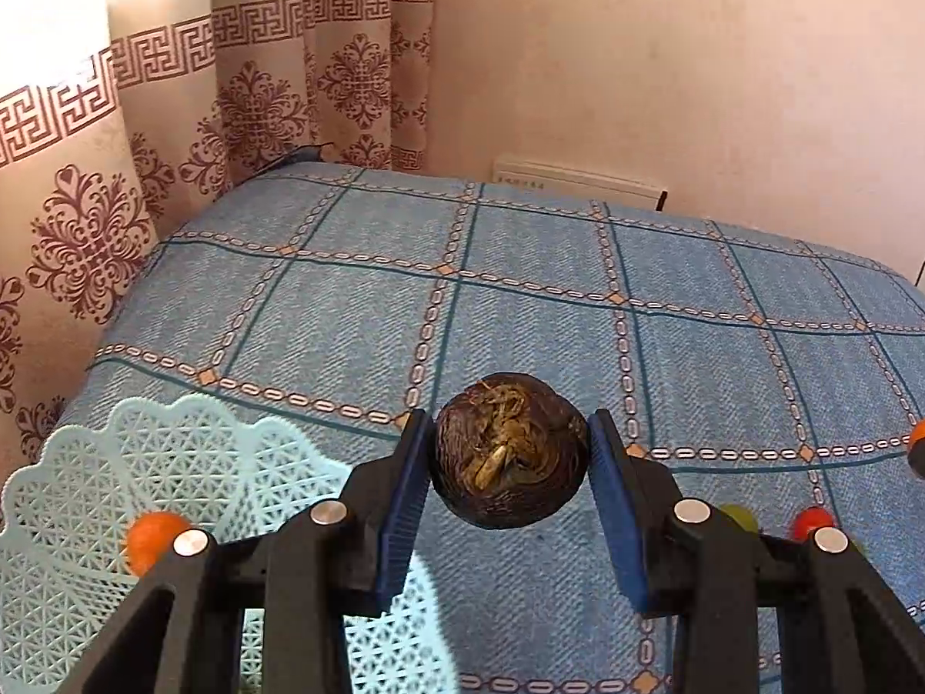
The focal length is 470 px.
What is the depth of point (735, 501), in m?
0.229
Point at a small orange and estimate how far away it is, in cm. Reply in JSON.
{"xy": [153, 535], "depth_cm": 13.8}
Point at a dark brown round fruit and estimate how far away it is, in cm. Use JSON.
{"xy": [510, 458], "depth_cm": 9.8}
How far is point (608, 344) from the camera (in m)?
0.308
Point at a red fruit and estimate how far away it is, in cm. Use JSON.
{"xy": [807, 522], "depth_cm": 19.8}
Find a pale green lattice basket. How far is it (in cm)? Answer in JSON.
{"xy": [126, 454], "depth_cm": 15.9}
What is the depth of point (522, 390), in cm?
11.2
